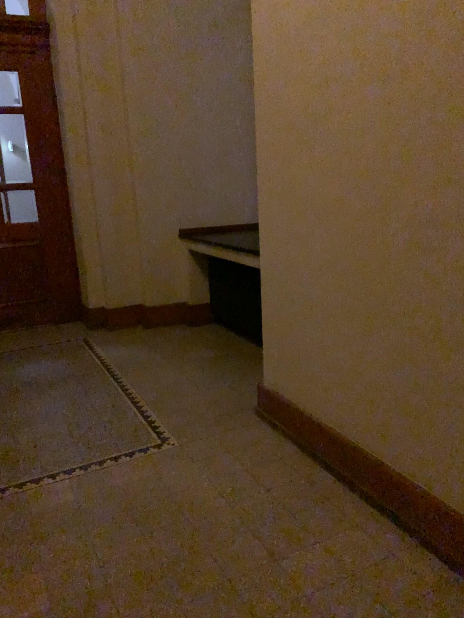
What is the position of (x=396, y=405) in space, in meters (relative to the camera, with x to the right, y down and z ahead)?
(0.67, 0.42, 2.08)

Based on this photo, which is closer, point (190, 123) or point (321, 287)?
point (321, 287)

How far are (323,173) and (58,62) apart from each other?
340 centimetres

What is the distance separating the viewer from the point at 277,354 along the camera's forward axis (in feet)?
9.51

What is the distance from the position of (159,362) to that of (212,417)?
110cm

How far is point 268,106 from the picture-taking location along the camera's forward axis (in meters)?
2.59

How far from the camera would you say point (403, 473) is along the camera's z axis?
2.08m

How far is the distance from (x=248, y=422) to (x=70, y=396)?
4.26 ft

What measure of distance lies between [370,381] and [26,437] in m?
1.99

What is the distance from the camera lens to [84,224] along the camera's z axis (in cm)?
491

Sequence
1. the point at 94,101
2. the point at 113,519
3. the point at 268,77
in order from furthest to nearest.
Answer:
the point at 94,101 > the point at 268,77 > the point at 113,519

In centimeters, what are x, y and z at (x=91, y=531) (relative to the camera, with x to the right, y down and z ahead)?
(-58, 96, 216)

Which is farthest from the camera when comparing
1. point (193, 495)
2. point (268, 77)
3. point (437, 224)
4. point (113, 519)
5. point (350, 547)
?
point (268, 77)

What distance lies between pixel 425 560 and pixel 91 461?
166 cm

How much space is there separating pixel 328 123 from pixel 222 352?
246 cm

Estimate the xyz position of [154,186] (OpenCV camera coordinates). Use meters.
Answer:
(-0.73, -1.11, 4.90)

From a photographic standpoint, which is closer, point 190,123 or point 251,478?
point 251,478

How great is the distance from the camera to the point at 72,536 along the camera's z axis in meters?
2.14

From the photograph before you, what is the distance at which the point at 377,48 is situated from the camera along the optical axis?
1.88 m

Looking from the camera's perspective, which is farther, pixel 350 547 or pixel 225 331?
pixel 225 331

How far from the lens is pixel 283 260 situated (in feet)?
8.87

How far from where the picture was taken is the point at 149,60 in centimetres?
462

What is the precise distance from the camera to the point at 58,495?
2426 millimetres
